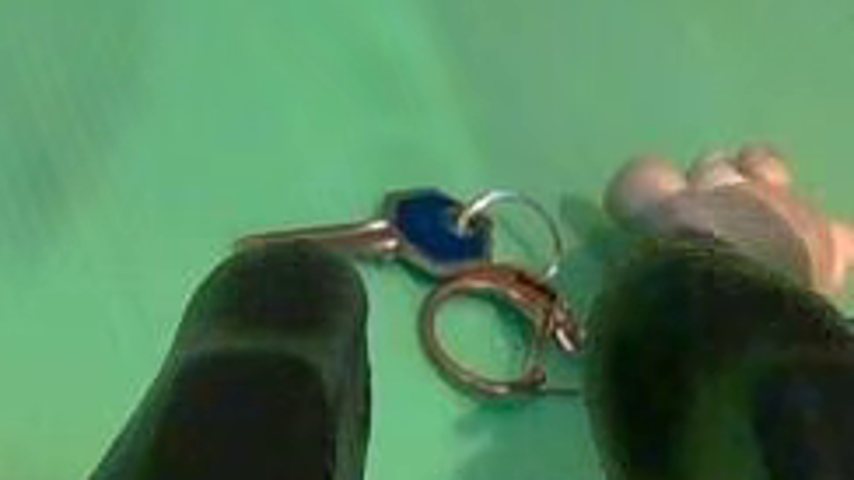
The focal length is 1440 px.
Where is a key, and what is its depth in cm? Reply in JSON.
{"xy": [421, 232], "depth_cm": 23.6}
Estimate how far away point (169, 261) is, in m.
0.222
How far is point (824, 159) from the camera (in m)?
0.302
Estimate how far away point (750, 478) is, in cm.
7.3
